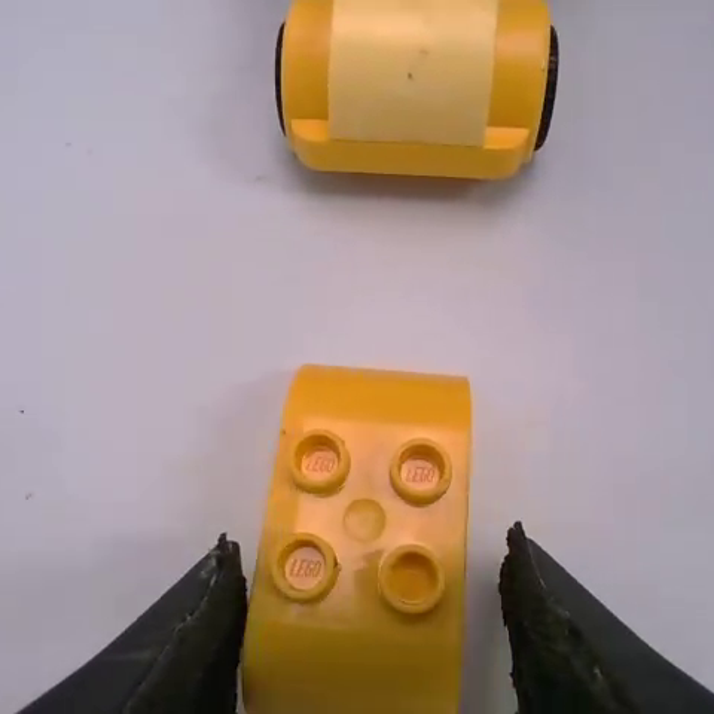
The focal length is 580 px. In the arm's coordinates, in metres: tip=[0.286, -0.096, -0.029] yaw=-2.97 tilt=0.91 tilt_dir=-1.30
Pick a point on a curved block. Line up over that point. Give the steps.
Curved block: pixel (363, 521)
Where the gripper would land: (366, 573)
Gap right in the image ≈ 0.001 m
Gap up in the image ≈ 0.007 m
Image right, in the arm's axes = (cos(yaw), sin(yaw)) = (cos(-2.97), sin(-2.97)) = (-0.985, -0.171)
Image up, in the arm's axes = (-sin(yaw), cos(yaw)) = (0.171, -0.985)
Move = gap right × image right + gap up × image up = 0.001 × (-0.985, -0.171) + 0.007 × (0.171, -0.985) = (0.000, -0.007) m
Target = tip + move = (0.286, -0.096) + (0.000, -0.007) = (0.286, -0.103) m
Distance to move = √(0.000² + (-0.007)²) = 0.007 m
Lined up before moving (within 0.02 m)? 0.007 < 0.02, so yes
